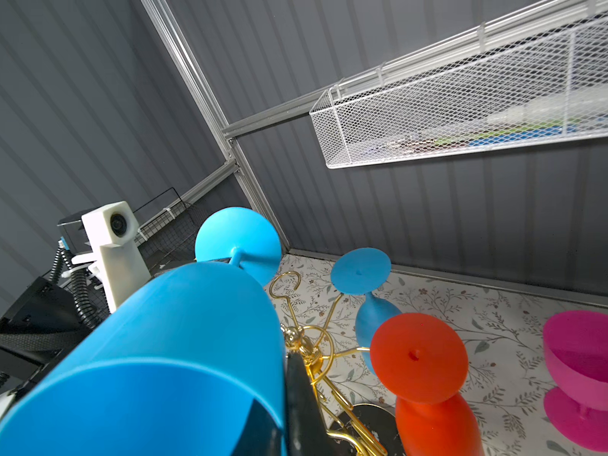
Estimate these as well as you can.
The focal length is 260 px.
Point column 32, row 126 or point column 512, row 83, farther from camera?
Point column 32, row 126
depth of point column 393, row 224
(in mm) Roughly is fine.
682 mm
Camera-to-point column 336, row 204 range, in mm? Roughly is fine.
750 mm
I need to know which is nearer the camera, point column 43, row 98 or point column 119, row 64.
Point column 43, row 98
